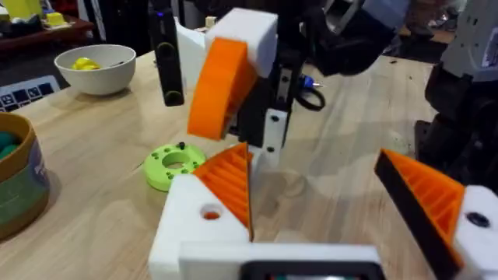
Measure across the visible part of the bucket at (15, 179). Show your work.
Real size ≈ 13.1 cm
Edge pixels: (25, 117), (25, 227)
Size in pixels = 227 - 117 = 110 px
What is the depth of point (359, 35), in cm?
29.3
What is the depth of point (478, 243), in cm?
12.5
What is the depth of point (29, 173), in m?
0.312
